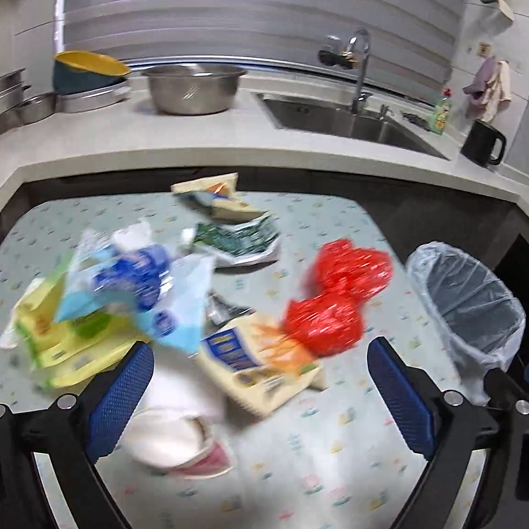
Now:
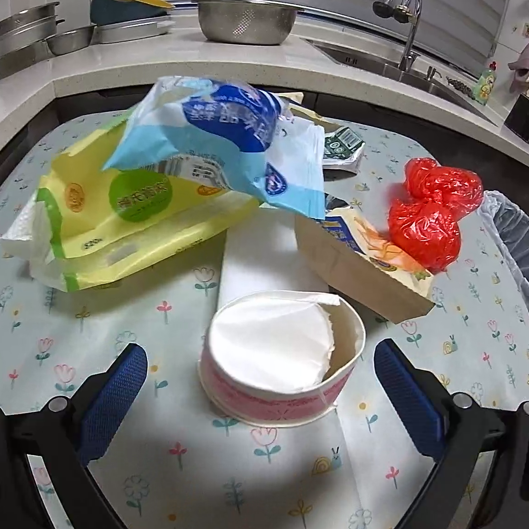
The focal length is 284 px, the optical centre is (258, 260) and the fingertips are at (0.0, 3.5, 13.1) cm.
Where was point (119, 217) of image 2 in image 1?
[76, 335]
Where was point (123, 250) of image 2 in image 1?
[82, 359]
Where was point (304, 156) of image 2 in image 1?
[193, 293]
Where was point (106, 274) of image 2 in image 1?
[72, 378]
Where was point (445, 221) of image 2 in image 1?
[341, 312]
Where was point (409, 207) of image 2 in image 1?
[307, 303]
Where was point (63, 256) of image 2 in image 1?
[41, 366]
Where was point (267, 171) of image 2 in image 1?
[157, 320]
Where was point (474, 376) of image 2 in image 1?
[372, 439]
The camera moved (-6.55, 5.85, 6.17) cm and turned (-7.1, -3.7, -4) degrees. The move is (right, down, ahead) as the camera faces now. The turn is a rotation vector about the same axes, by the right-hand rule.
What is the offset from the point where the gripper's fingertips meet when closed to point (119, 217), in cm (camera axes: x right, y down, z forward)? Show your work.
In image 1: (76, 335)
Lens distortion: too large to triangulate
Depth ≈ 17.5 cm
Right of the camera ≈ -9.4 cm
Down from the camera ≈ -2.9 cm
Offset = (right, down, depth) − fingertips = (-9.4, -2.9, 17.5) − (0.0, 3.5, 13.1) = (-9.4, -6.4, 4.4) cm
Would closing now pinch that exact spot? no
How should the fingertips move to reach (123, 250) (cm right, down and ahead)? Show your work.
In image 1: (82, 359)
Lens distortion: too large to triangulate
Depth ≈ 16.1 cm
Right of the camera ≈ -8.3 cm
Down from the camera ≈ -0.6 cm
Offset = (right, down, depth) − fingertips = (-8.3, -0.6, 16.1) − (0.0, 3.5, 13.1) = (-8.3, -4.1, 3.0) cm
Would closing now pinch that exact spot? no
